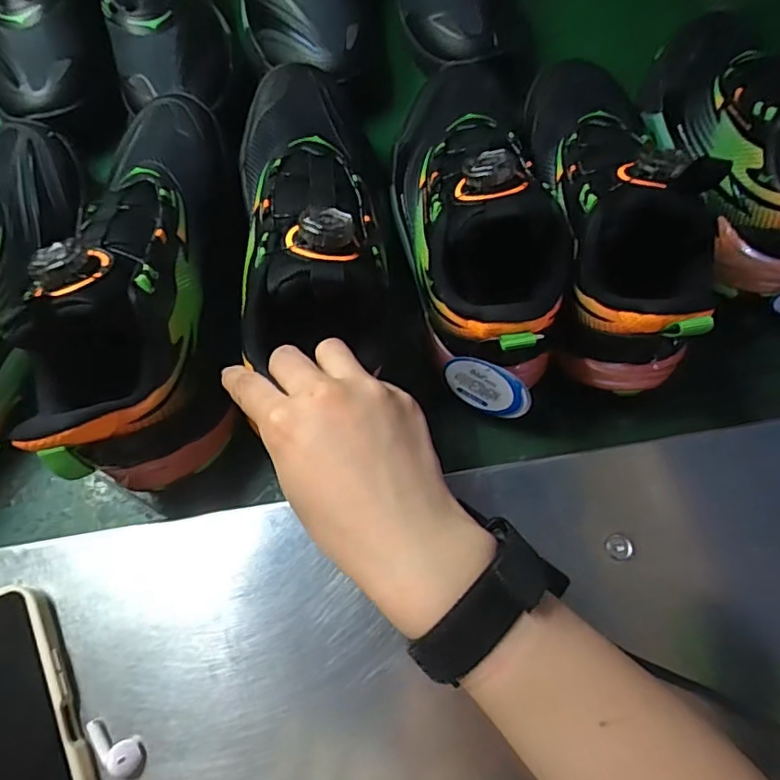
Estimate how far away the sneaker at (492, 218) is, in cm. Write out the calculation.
Opposite edges: (429, 78), (528, 412)
Actual span parallel to the image plane ≈ 22.5 cm
Span in the image = √((528 - 429)² + (412 - 78)²) = 348 px
Focal length ≈ 560 px
Depth = focal length · actual span / span in the image = 560 · 22.5 / 348 = 36.2 cm
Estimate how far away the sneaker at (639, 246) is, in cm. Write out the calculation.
Opposite edges: (588, 60), (636, 394)
Actual span parallel to the image plane ≈ 20.6 cm
Span in the image = √((636 - 588)² + (394 - 60)²) = 337 px
Depth = focal length · actual span / span in the image = 560 · 20.6 / 337 = 34.2 cm
